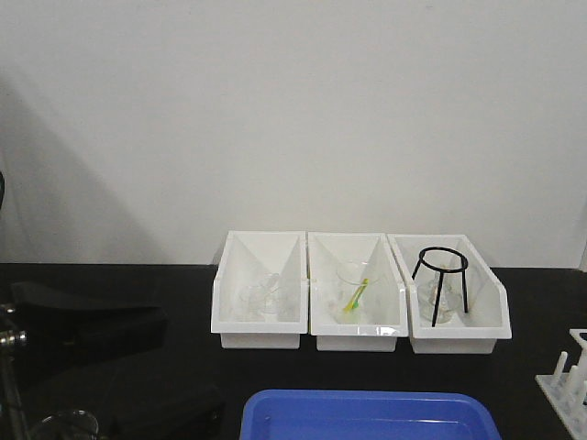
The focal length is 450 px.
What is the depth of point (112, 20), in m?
0.803
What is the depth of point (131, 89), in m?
0.857
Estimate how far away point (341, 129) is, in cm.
87.6
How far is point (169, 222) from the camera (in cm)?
95.9
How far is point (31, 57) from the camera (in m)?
0.823
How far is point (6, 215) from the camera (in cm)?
95.1
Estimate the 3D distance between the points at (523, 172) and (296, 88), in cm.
48.6
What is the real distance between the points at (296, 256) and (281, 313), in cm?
12.8
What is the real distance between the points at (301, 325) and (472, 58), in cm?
57.0
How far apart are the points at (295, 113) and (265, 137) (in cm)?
7.5
